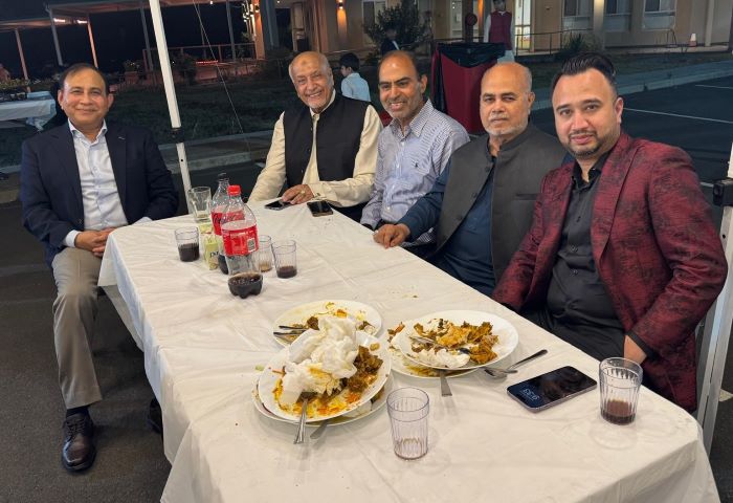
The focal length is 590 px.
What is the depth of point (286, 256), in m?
1.995
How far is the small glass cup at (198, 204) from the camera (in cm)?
254.9
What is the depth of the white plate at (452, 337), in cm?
143.7
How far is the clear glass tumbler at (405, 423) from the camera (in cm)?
105.1
